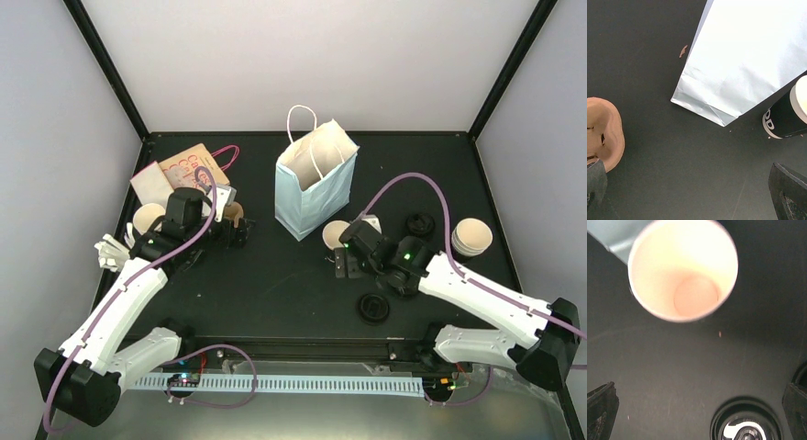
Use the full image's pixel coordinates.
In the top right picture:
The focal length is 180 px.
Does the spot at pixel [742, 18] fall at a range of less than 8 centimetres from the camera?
Nope
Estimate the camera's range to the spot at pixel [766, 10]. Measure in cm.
The camera is 15.5 centimetres from the spot at pixel [766, 10].
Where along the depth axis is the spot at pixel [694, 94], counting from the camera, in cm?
It's about 28.0 centimetres away.
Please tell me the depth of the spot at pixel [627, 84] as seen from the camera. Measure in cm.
About 32.5 centimetres.
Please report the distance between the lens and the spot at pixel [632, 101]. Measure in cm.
31.3 centimetres from the camera.
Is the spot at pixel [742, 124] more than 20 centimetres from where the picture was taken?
Yep
